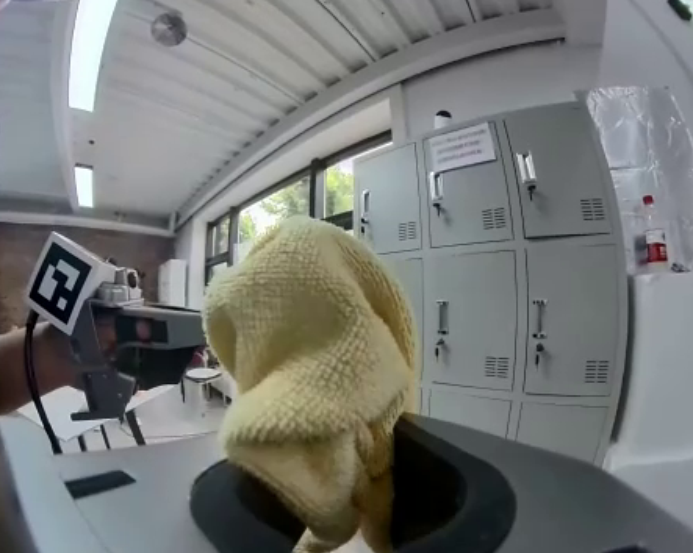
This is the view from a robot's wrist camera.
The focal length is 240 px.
In this photo, does the lockers near (496,274) lie less than 60 in from the point the shot was taken from? (Y/N)
Y
Pixel (484,167) or pixel (527,328): which one is nearer the camera? Tell me briefly.
Pixel (527,328) is closer.
checking depth order, pixel (548,369) or pixel (377,236) nearer the camera? Tell me briefly.
Pixel (548,369) is in front.
Depth estimate for pixel (490,333), please. Tell me briefly.
Looks like 24.5 in.
Let me know the depth of pixel (495,346). Tell me briefly.
The depth is 24.0 in.
Taking 56 in as the threshold, is pixel (481,274) beyond it from the camera? (Y/N)
N
How far are the lockers near (496,274) and pixel (527,328) from each other? Tell me briefly.
I'd say 7.3 in.
